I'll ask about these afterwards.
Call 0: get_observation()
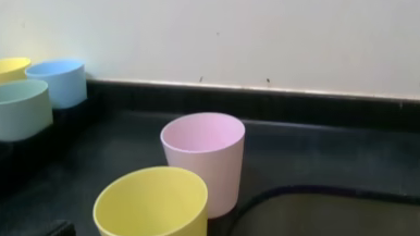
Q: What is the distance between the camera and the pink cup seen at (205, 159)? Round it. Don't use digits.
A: thirty centimetres
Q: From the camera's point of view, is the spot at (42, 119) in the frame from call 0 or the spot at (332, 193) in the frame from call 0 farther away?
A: the spot at (42, 119) in the frame from call 0
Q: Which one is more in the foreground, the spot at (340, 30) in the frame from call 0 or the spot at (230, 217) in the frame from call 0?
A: the spot at (230, 217) in the frame from call 0
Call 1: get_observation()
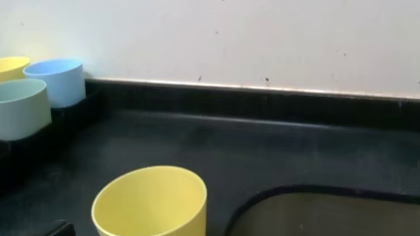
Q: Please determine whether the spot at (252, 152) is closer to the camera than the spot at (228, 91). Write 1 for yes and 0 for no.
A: 1
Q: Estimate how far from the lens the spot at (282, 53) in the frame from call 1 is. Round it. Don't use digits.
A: forty-nine centimetres
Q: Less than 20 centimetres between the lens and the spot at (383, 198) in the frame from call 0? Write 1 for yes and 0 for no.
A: 0
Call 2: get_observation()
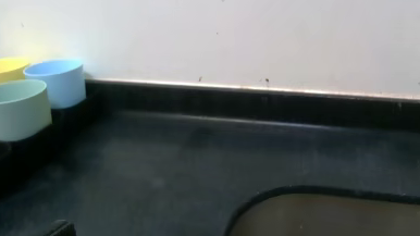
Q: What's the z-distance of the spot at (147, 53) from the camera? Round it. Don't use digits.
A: fifty-six centimetres
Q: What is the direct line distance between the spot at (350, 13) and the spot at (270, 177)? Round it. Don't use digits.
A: twenty-four centimetres
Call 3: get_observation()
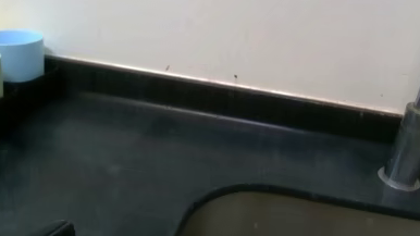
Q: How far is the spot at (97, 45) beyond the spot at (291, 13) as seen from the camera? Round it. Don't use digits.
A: nine centimetres
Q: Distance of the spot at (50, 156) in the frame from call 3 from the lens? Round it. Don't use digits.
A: forty-one centimetres
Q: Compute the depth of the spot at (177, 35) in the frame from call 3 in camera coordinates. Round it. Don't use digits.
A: fifty-two centimetres
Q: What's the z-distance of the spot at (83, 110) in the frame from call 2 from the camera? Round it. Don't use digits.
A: fifty-three centimetres
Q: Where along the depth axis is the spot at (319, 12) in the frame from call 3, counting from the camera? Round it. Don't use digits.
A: forty-five centimetres
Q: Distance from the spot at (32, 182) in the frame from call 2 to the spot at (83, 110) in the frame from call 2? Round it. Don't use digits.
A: thirteen centimetres
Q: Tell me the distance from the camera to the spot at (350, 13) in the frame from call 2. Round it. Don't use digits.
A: forty-four centimetres
